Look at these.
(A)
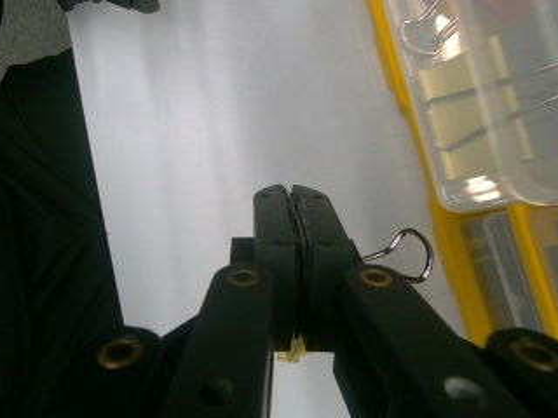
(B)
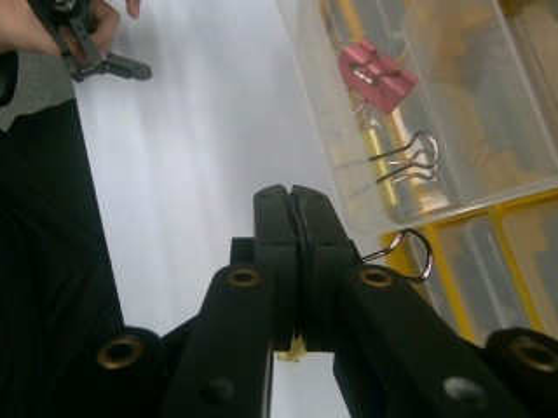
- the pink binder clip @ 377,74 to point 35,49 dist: 34.5 cm
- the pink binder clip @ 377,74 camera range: 21.2 cm
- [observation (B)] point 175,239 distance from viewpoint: 42.4 cm
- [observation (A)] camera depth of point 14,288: 36.8 cm
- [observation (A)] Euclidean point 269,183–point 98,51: 22.1 cm
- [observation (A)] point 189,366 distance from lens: 5.3 cm
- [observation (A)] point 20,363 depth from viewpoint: 37.5 cm
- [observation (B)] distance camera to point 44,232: 46.9 cm
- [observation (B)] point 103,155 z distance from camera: 43.5 cm
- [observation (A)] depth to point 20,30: 106.5 cm
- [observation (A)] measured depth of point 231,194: 35.9 cm
